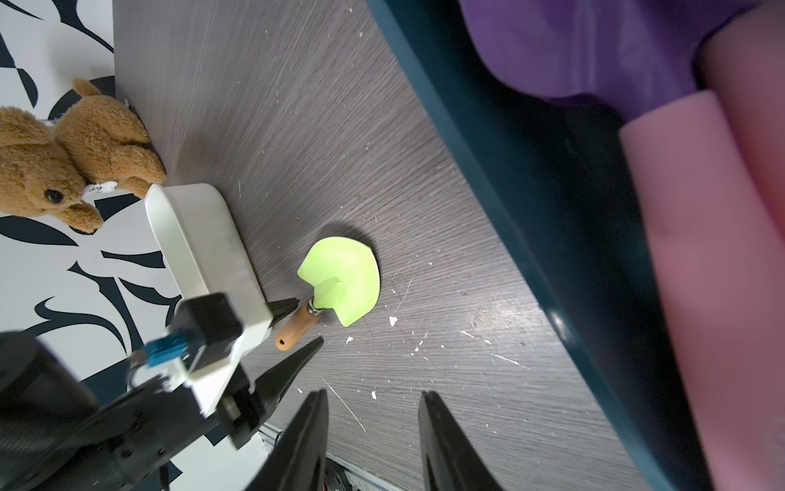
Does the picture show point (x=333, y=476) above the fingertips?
No.

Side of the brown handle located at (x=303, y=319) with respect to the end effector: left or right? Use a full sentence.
Horizontally, the brown handle located at (x=303, y=319) is offset from the gripper to the left.

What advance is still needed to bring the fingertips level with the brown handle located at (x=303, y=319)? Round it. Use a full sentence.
The forward distance from the fingertips along the gripper's axis to the brown handle located at (x=303, y=319) is 16 cm.

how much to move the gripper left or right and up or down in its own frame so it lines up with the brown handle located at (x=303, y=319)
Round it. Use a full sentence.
The alignment correction needed for the brown handle located at (x=303, y=319) in the gripper's own frame is 8 cm to the left and 10 cm down.

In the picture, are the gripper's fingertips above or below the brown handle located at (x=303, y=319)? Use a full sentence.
In the picture, the gripper's fingertips are below the brown handle located at (x=303, y=319).

